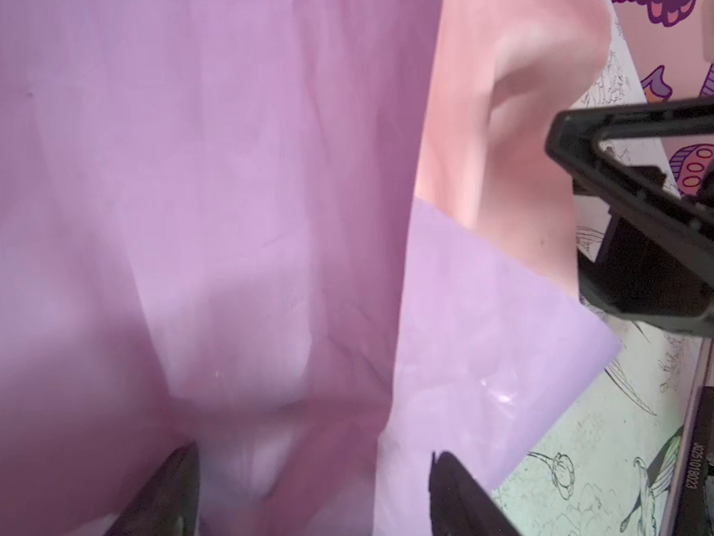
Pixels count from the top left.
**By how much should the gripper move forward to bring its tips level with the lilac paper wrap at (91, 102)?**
Close to 2.6 centimeters.

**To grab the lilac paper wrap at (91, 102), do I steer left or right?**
Left, as far as I can tell.

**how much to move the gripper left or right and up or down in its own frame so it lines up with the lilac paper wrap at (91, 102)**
It's 4.4 centimeters to the left and 7.4 centimeters up.

